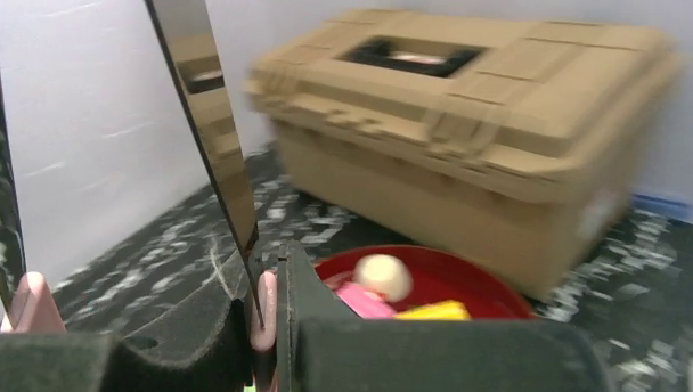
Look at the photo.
Which object, the spot at (194, 303) or the spot at (652, 193), has more distance to the camera?
Answer:
It would be the spot at (652, 193).
For the log: distance between the spot at (194, 303) and the spot at (652, 193) in cm?
Answer:
Straight line: 64.5 centimeters.
Along the camera's depth axis, how much farther is the spot at (298, 204) than the spot at (595, 217) in cm?
Answer:
Something like 20.6 centimeters.
How far from the camera would you say the spot at (602, 230) is in cm?
Answer:
That's 57.8 centimeters.
how much behind the spot at (587, 43) is the spot at (527, 2)
Report lengths in cm.
Answer:
By about 11.2 centimeters.
